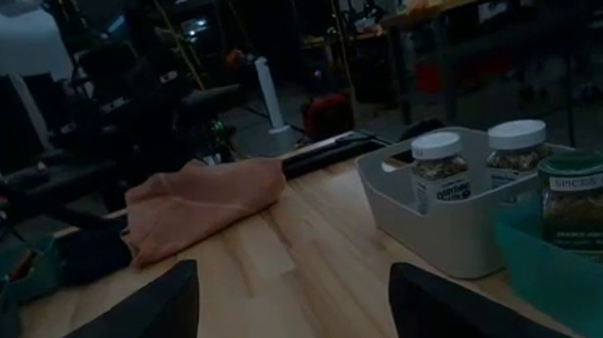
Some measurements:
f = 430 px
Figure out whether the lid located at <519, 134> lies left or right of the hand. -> Confirmed: right.
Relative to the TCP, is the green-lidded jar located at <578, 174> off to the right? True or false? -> true
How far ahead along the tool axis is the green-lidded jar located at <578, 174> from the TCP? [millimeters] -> Looks like 165 millimeters.
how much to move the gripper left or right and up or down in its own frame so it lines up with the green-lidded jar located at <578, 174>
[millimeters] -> To center the green-lidded jar located at <578, 174> on the tool axis, the gripper moves 192 millimeters right and 21 millimeters down.
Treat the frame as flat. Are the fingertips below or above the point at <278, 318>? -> The fingertips appear above the point at <278, 318> in the frame.
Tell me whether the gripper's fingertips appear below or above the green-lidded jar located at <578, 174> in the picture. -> In the picture, the gripper's fingertips are below the green-lidded jar located at <578, 174>.
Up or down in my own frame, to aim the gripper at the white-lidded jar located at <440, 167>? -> For pointing at the white-lidded jar located at <440, 167>, the required vertical shift in the gripper frame is down.
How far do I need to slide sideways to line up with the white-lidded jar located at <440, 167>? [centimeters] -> Roughly 15.5 centimeters right for the white-lidded jar located at <440, 167>.
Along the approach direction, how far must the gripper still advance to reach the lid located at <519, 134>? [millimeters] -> Roughly 261 millimeters ahead of the tips.
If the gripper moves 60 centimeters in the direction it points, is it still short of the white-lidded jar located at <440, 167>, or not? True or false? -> false
